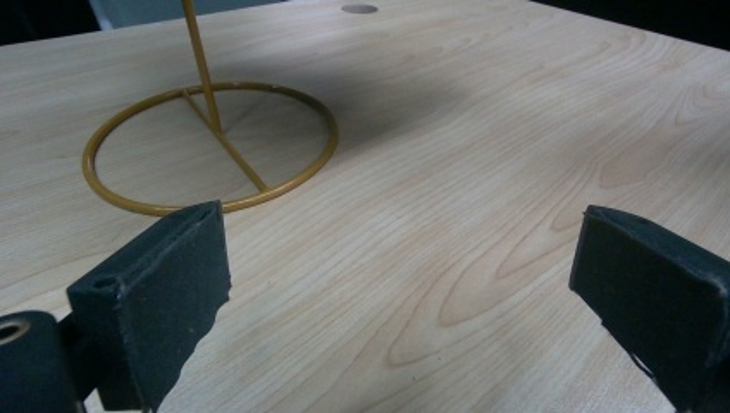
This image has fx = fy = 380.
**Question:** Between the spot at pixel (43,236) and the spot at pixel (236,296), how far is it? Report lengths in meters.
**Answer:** about 0.108 meters

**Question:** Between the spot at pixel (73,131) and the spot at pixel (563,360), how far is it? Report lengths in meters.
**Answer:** about 0.319 meters

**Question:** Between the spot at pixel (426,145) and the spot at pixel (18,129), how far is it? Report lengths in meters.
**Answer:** about 0.279 meters

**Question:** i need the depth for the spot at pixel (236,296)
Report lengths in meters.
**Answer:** about 0.160 meters

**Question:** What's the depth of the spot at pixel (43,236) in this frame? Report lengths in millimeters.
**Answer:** about 182 millimeters

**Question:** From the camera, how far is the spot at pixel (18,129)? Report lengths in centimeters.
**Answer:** about 25.4 centimeters

